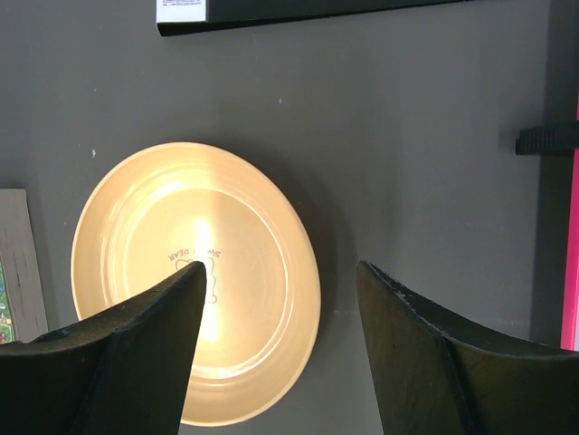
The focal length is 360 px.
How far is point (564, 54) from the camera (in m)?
0.19
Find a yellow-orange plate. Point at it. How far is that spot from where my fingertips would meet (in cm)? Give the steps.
Where the fingertips would meet: pixel (280, 268), depth: about 14.9 cm
Yellow-orange plate: pixel (177, 204), depth: about 26.3 cm
Ahead = object depth - fingertip depth = 26.3 - 14.9 = 11.4 cm
Right of the fingertips: about -7.9 cm
Down from the fingertips: about -3.2 cm
Straight-line distance = sqrt(ahead^2 + right^2 + down^2) = sqrt(11.4^2 + (-7.9)^2 + (-3.2)^2) = 14.2 cm
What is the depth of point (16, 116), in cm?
31.7
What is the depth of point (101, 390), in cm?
6.5
